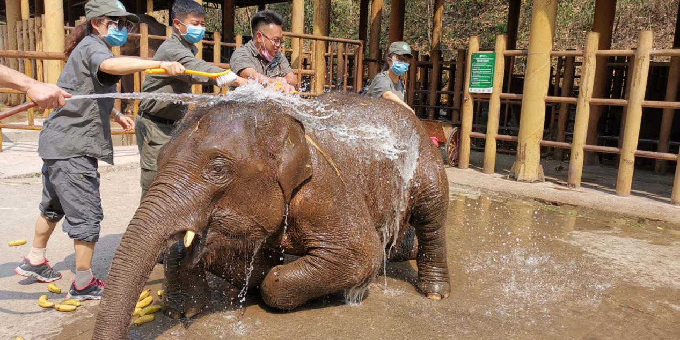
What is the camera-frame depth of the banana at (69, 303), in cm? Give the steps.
Edges: (61, 301), (81, 304)
Real size across the line of sight ≈ 13.1 cm
Apparent size = √((81 − 61)² + (304 − 301)²) = 20 px
Focal length ≈ 540 px
Distance = focal length × real size ÷ apparent size = 540 × 13.1 ÷ 20 = 353.7 cm
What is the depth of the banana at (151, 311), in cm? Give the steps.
Edges: (139, 312), (162, 307)
Real size across the line of sight ≈ 15.2 cm
Apparent size = √((162 − 139)² + (312 − 307)²) = 24 px
Distance = focal length × real size ÷ apparent size = 540 × 15.2 ÷ 24 = 342.0 cm
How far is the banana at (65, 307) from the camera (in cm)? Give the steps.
Edges: (53, 307), (76, 309)
Real size across the line of sight ≈ 14.6 cm
Apparent size = √((76 − 53)² + (309 − 307)²) = 23 px
Distance = focal length × real size ÷ apparent size = 540 × 14.6 ÷ 23 = 342.8 cm
